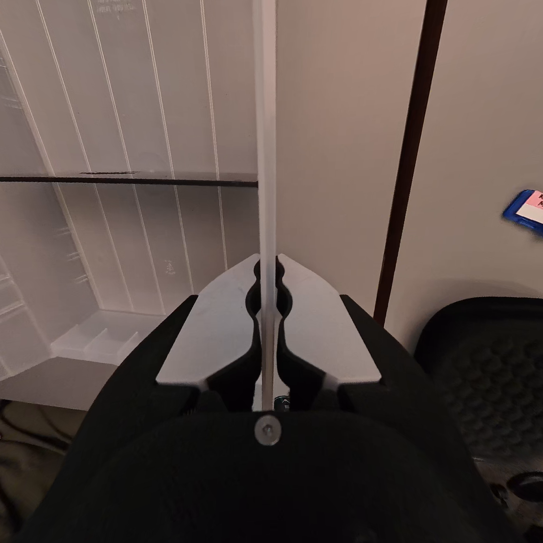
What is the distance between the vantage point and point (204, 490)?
4.2cm

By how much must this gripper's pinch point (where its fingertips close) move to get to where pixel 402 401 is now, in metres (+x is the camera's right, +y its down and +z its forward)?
(0.035, 0.041, -0.086)

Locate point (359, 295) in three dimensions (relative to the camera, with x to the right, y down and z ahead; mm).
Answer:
(74, 21, 192)

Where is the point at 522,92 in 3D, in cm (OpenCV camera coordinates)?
(14.8, -10.6, 13.4)

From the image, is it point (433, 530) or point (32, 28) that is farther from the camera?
point (32, 28)

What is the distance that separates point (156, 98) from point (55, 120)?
83mm

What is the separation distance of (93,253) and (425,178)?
0.278 m

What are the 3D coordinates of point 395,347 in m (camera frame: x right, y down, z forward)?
(0.040, 0.024, 0.073)

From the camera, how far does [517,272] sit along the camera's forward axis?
0.177 meters

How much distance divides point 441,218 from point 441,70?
9.2 centimetres

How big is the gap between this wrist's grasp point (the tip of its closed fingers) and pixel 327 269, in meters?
0.064

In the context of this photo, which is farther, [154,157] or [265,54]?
[154,157]

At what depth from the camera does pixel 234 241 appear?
0.611 ft

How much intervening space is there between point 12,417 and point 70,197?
51.9 cm

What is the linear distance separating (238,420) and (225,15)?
0.652ft

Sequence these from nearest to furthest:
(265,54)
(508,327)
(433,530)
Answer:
(433,530), (265,54), (508,327)

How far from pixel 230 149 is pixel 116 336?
19.1cm

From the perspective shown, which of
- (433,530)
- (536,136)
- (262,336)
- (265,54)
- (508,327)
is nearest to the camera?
(433,530)

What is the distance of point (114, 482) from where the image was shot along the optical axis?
0.043 metres

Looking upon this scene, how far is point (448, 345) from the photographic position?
0.197 metres

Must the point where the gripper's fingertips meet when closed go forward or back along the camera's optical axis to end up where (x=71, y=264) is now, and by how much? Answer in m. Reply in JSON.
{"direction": "forward", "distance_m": 0.057}

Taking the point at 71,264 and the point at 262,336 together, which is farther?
the point at 71,264

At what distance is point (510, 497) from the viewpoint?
4.283 feet

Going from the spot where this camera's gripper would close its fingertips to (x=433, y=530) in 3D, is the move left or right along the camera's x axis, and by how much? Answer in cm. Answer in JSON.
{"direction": "right", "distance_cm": 2.8}

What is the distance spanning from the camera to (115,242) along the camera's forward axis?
0.199m

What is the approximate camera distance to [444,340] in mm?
200

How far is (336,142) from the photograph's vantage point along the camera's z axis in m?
0.149
